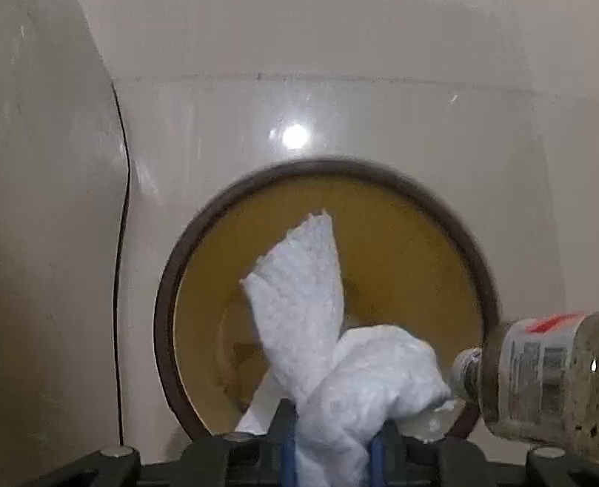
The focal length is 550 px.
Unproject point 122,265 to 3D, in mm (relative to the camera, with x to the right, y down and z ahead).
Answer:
(-208, 24, 627)

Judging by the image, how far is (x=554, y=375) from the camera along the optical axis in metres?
0.181

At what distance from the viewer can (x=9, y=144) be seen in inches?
12.12

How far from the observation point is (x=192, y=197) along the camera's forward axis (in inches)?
25.80

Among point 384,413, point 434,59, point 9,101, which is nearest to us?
point 384,413

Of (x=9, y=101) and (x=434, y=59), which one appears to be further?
(x=434, y=59)

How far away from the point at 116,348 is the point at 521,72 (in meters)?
0.674

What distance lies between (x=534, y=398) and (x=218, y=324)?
0.400 meters

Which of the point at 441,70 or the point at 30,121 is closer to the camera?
the point at 30,121

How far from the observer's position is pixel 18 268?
336 millimetres

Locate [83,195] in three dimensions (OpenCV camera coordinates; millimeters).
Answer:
(-195, -46, 473)

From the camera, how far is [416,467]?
0.324 feet

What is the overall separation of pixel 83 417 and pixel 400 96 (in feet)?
1.801

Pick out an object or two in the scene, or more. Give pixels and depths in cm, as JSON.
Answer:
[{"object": "glossy pale tiled floor", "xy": [335, 4], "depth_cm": 74.3}]

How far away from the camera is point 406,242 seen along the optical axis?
457mm

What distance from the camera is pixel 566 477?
0.079 m

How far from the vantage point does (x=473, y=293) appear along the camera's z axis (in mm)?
402

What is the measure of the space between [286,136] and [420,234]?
11.94 inches
